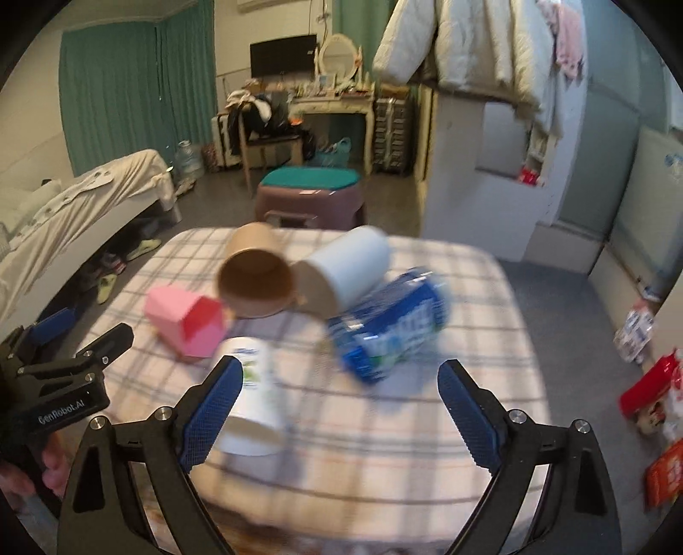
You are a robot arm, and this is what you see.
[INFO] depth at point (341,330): 21 cm
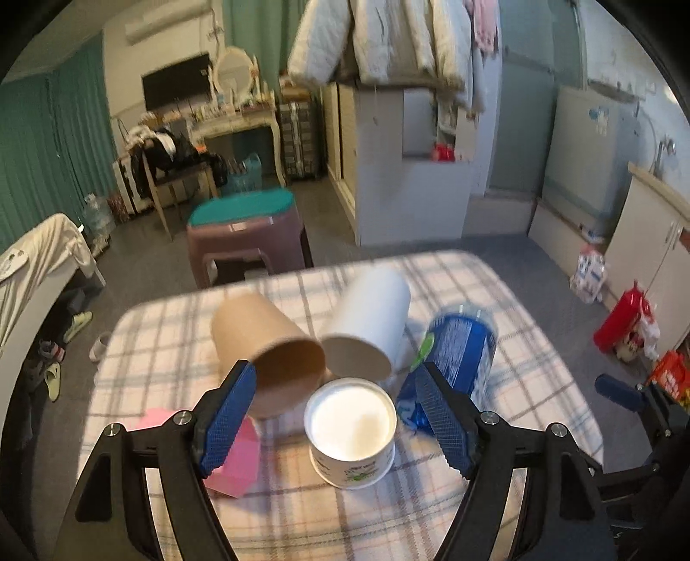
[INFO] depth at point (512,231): 141 cm
